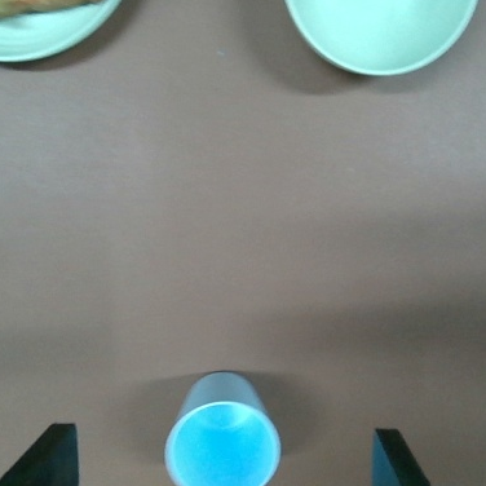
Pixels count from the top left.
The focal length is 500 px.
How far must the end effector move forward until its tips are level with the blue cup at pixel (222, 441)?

234 mm in the pointing direction.

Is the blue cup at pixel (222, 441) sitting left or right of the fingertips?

Going by the photo, left.

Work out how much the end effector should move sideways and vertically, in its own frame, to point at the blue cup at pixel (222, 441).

Move 18 mm left and 102 mm down.

